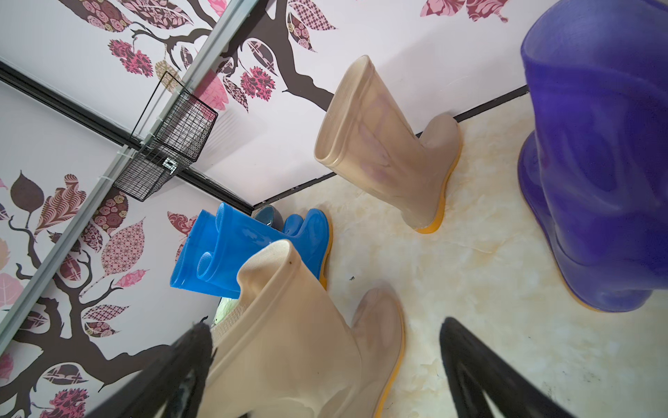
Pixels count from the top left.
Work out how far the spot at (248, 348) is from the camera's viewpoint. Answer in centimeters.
about 20 cm
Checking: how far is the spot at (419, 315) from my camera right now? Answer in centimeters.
about 38 cm
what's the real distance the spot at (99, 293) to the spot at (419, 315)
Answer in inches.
about 32 in
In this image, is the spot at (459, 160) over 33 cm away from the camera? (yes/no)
yes
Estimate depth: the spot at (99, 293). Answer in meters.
about 0.63 m
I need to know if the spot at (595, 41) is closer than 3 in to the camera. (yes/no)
no
